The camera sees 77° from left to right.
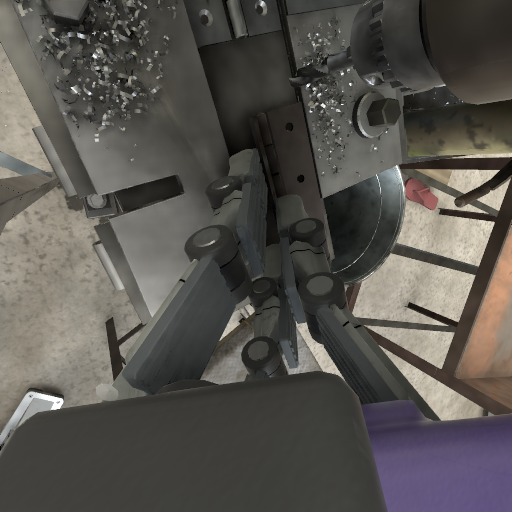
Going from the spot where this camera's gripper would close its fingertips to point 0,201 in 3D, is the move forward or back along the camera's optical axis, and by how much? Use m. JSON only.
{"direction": "forward", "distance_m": 0.073}

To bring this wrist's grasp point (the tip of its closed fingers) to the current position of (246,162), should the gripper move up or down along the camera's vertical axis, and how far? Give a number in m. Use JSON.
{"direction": "up", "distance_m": 0.028}

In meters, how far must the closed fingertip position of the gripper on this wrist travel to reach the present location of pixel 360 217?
0.830

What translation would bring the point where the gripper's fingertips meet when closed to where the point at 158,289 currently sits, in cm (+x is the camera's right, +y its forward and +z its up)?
(-5.8, 0.2, -2.7)

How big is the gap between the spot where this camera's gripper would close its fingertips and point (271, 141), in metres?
0.049

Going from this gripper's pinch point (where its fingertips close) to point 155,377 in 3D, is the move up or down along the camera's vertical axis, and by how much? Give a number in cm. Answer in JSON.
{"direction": "down", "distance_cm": 3.5}

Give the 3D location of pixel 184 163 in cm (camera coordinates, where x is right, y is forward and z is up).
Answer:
(-3.3, 14.7, 4.2)

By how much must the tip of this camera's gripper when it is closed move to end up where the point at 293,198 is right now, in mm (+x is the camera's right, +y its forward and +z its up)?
(7, 0, 17)

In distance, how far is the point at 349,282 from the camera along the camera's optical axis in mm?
799

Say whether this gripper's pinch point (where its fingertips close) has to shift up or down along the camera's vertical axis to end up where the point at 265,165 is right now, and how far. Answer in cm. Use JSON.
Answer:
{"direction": "up", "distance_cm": 3.2}

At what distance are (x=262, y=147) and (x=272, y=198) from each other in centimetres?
2.5

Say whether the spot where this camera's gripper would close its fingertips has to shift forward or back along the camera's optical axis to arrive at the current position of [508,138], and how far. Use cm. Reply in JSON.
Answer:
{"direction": "forward", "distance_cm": 16.2}

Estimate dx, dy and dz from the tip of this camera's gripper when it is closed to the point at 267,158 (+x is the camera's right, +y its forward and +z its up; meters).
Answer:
(-0.005, 0.013, 0.040)

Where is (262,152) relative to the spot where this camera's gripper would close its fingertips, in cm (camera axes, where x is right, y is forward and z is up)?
(-0.8, -0.3, 3.8)

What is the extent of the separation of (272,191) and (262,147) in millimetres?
21

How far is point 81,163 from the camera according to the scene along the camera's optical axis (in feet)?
0.439

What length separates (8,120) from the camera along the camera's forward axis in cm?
73.3

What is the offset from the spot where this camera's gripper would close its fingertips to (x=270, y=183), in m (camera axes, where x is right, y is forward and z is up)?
(-0.004, 0.002, 0.025)

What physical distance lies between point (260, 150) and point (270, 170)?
0.081ft

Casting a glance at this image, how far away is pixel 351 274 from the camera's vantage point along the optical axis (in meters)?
0.833
